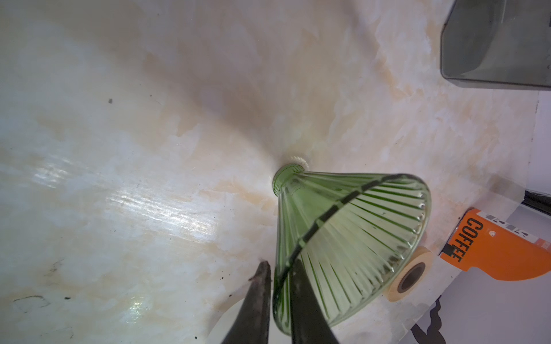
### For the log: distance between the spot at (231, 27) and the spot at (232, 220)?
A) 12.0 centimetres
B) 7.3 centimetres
A) 12.0 centimetres

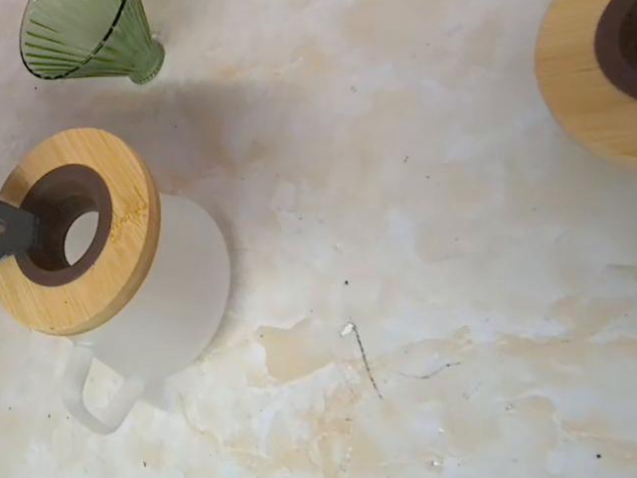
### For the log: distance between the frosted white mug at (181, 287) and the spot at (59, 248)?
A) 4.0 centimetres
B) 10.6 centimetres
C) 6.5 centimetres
C) 6.5 centimetres

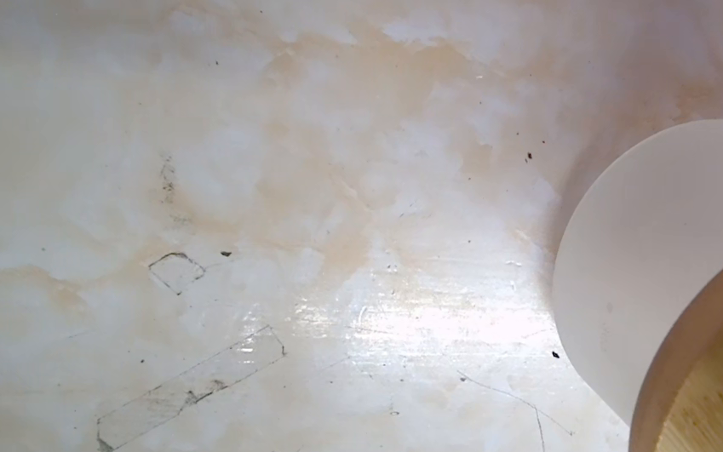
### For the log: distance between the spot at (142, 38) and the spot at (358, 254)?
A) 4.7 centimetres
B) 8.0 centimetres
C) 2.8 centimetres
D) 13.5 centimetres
B) 8.0 centimetres

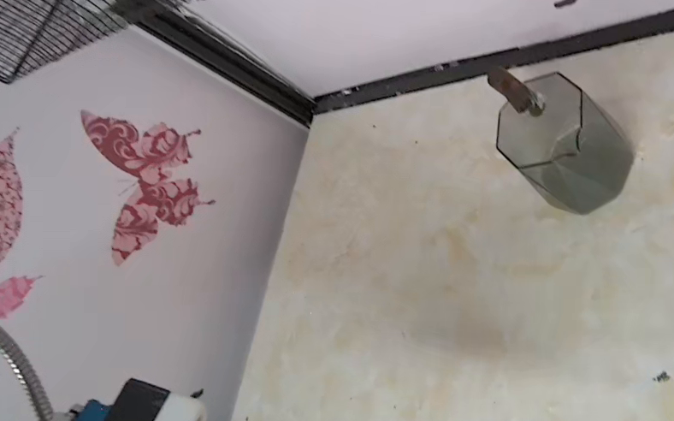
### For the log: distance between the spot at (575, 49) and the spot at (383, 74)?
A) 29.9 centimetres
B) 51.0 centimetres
A) 29.9 centimetres

